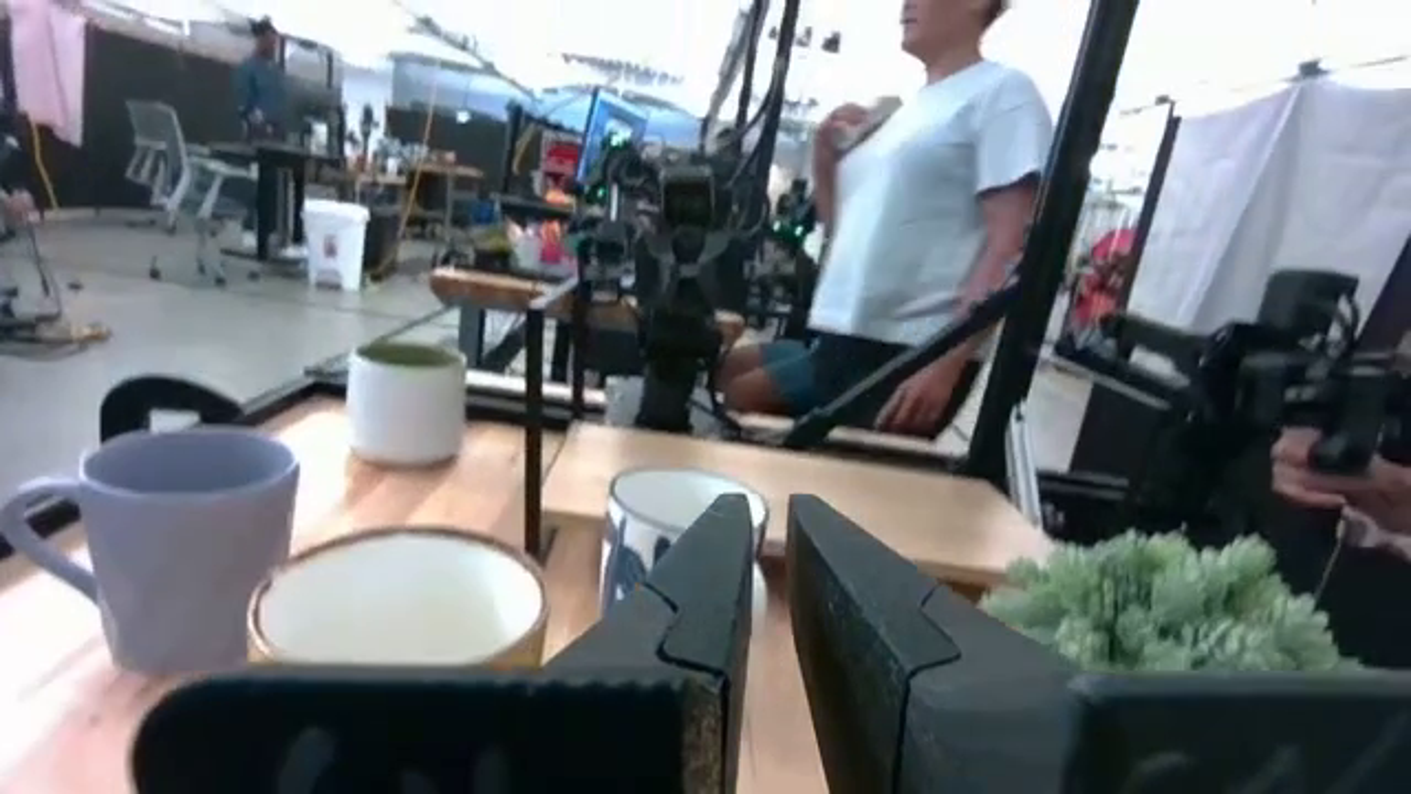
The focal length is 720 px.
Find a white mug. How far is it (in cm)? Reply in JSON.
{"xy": [404, 376], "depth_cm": 59.9}
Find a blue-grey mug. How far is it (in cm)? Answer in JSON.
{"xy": [203, 563], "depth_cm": 32.9}
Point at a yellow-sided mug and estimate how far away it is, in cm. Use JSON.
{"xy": [408, 596], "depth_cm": 26.1}
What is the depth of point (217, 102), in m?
4.817
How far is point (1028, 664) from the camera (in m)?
0.060
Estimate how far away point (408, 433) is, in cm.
61.0
